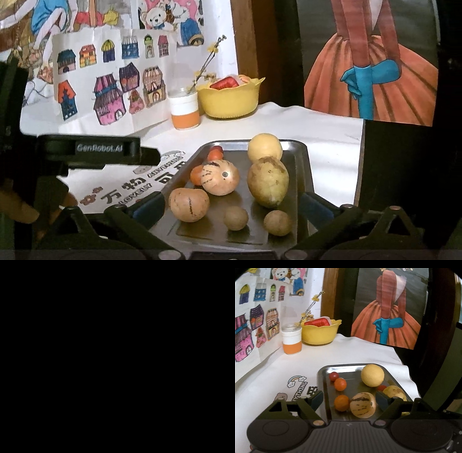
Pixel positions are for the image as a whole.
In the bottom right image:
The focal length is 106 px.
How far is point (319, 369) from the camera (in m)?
0.310
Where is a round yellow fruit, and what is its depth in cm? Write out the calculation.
Location: (372, 375)
Edge pixels: (361, 373), (384, 378)
Size in the image = √((384 - 361)² + (378 - 373)²) = 24 px
Physical size ≈ 5.9 cm
Distance from the camera = focal length · physical size / size in the image = 106 · 5.9 / 24 = 26.1 cm
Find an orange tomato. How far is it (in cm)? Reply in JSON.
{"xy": [341, 403], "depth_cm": 18.7}
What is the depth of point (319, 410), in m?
0.185
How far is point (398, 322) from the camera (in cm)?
73.0
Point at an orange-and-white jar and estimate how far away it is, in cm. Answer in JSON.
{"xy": [292, 340], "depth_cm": 33.2}
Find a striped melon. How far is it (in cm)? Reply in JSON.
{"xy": [362, 406], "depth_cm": 16.5}
